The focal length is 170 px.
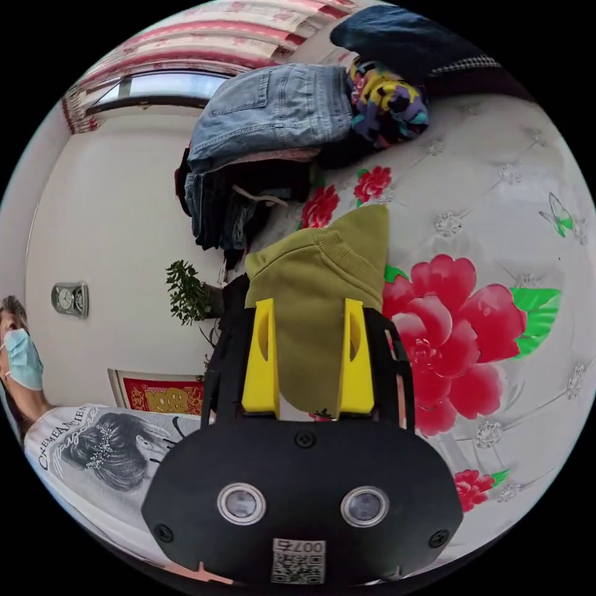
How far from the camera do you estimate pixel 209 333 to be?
1294 millimetres

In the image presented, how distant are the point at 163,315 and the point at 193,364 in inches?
19.52

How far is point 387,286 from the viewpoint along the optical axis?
0.701 ft

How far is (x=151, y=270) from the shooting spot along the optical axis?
3.519 ft

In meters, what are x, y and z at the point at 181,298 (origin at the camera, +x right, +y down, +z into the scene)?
(-0.722, -0.028, 0.935)

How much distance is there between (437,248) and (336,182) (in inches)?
10.52

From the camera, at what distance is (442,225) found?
148 millimetres

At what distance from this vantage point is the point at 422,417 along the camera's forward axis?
142 mm

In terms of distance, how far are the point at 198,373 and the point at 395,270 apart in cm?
167.9

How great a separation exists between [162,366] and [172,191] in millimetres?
1483

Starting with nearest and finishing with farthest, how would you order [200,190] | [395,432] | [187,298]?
[395,432] < [200,190] < [187,298]

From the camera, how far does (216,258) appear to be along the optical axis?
1314 millimetres

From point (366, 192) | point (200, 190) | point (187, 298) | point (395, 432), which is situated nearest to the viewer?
point (395, 432)

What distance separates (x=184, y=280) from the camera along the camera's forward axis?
90.7 centimetres

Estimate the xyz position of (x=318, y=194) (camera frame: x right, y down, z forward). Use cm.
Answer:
(4.8, -26.8, 37.7)

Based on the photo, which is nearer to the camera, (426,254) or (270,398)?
(270,398)

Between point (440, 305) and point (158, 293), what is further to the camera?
point (158, 293)

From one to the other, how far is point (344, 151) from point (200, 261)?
52.38 inches

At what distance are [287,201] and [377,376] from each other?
53.5 cm

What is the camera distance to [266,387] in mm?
66

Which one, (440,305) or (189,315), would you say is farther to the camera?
(189,315)

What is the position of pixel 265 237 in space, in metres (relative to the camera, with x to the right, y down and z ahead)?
(-0.134, -0.268, 0.671)

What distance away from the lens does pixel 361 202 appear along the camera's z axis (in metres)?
0.26
